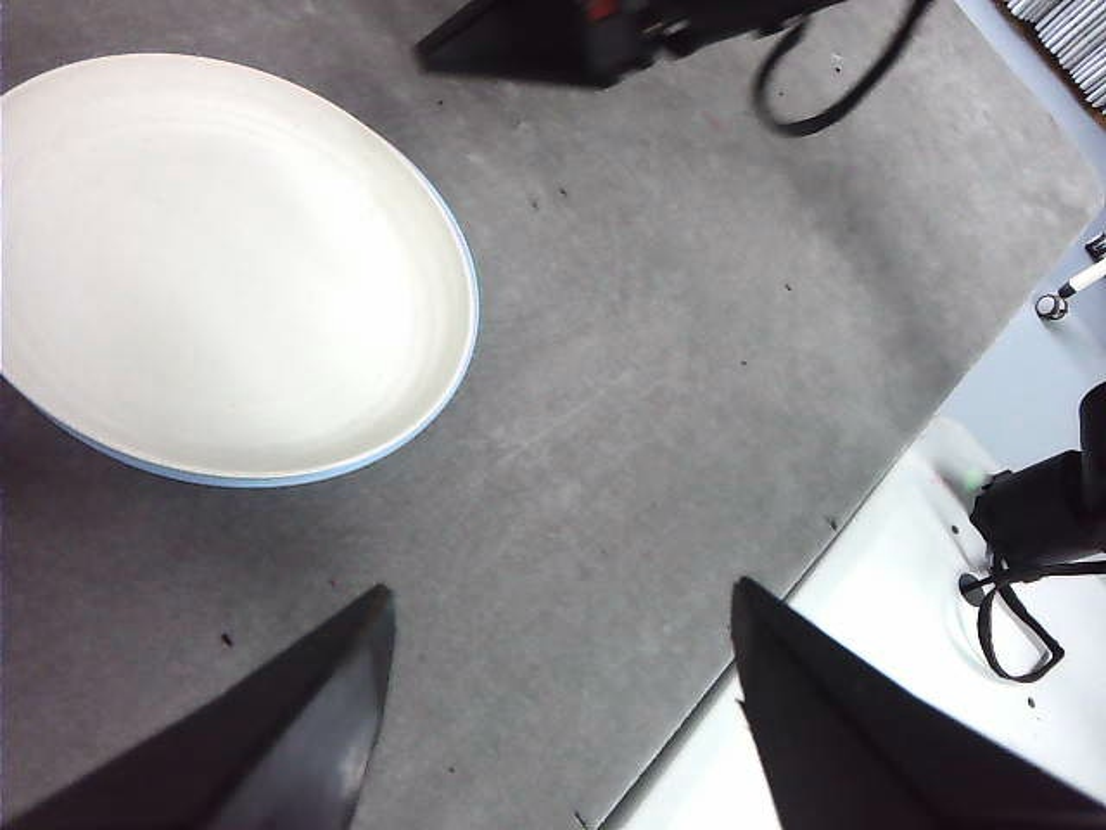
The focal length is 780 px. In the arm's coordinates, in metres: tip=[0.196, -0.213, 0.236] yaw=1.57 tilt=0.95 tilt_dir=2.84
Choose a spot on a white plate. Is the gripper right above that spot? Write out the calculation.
White plate: at (227, 260)
Where the gripper would land: (347, 768)
Error right in the picture ≈ -0.080 m
Error up in the picture ≈ 0.177 m
Picture right, in the arm's axes = (cos(yaw), sin(yaw)) = (cos(1.57), sin(1.57)) = (0.001, 1.000)
Picture up, in the arm's axes = (-sin(yaw), cos(yaw)) = (-1.000, 0.001)
Move = error right × picture right + error up × picture up = -0.080 × (0.001, 1.000) + 0.177 × (-1.000, 0.001) = (-0.177, -0.080) m
Goal = tip + move = (0.196, -0.213) + (-0.177, -0.080) = (0.019, -0.293) m
Length of the move = √((-0.177)² + (-0.080)²) = 0.194 m
Lined up (within 0.02 m)? 0.194 ≥ 0.02, so no
